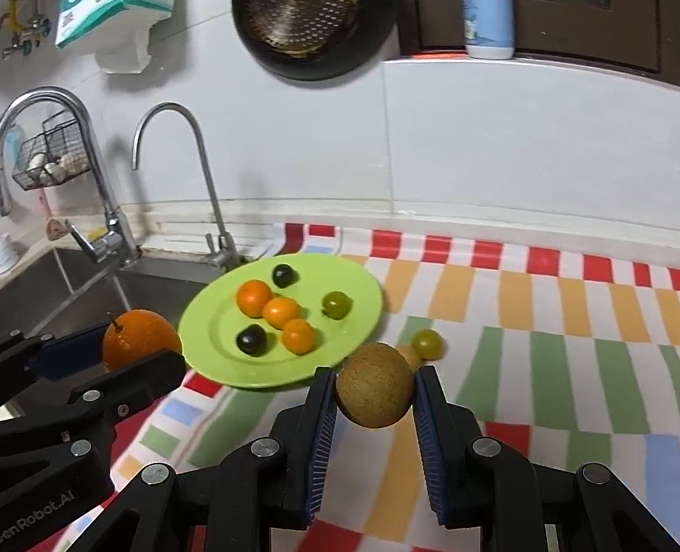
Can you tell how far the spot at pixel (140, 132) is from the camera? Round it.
Looks like 33 centimetres.

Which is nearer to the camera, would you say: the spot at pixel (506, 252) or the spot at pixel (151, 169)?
It looks like the spot at pixel (506, 252) is nearer.

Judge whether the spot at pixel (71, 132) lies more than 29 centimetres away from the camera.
yes

